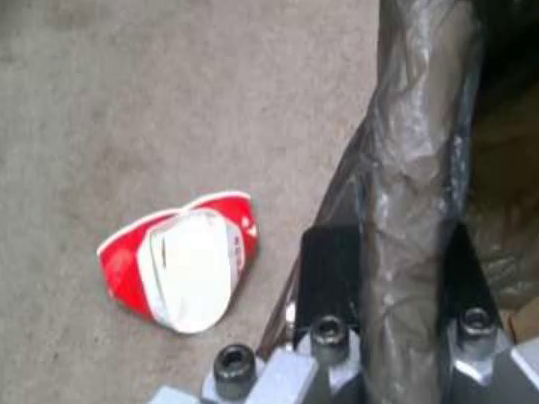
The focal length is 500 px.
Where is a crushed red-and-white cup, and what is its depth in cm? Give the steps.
Pixel: (175, 264)
Endpoints: (110, 294), (256, 245)
Size in the image = sqrt((256 - 110)^2 + (294 - 245)^2) = 154 px
Physical size ≈ 14.7 cm
Depth = focal length * physical size / size in the image = 500 * 14.7 / 154 = 47.7 cm
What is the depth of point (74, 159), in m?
0.594
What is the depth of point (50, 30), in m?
0.732
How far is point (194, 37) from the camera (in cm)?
75.0
